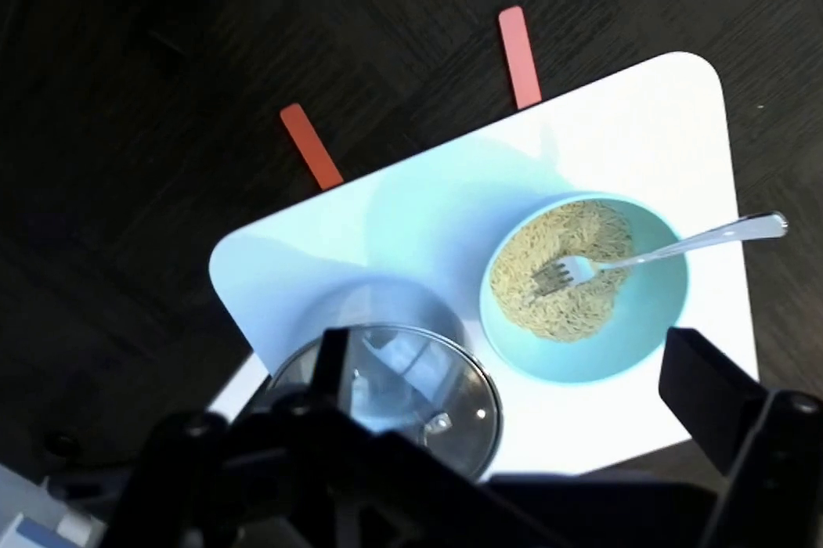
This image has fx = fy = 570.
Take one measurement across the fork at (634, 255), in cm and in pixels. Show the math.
Actual size: about 18.2 cm
Opposite edges: (534, 281), (785, 218)
Apparent size = sqrt((785 - 534)^2 + (281 - 218)^2) = 259 px
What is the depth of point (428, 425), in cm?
42.3
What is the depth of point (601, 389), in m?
0.521
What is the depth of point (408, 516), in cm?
8.1
